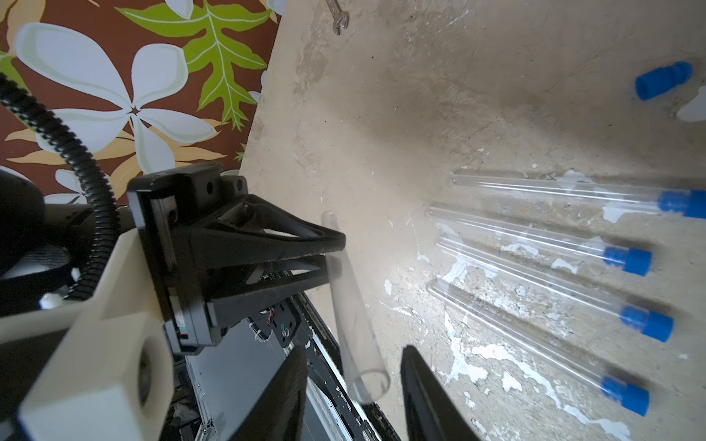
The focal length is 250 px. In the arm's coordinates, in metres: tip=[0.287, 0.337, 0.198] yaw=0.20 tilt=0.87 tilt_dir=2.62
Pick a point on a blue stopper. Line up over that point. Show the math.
Blue stopper: pixel (631, 395)
Where the gripper would land: (483, 288)
Offset right in the image ≈ 0.091 m
Offset up in the image ≈ -0.053 m
Image right, in the arm's axes = (cos(yaw), sin(yaw)) = (cos(0.20), sin(0.20)) = (0.980, 0.199)
Image up, in the arm's axes = (-sin(yaw), cos(yaw)) = (-0.199, 0.980)
Move = offset right × image right + offset up × image up = 0.091 × (0.980, 0.199) + (-0.053) × (-0.199, 0.980) = (0.100, -0.034) m
Target = tip + move = (0.287, 0.337) + (0.100, -0.034) = (0.387, 0.303) m
Length of the move = √(0.100² + (-0.034)²) = 0.106 m
Lined up before the move (within 0.02 m)? 0.106 ≥ 0.02, so no
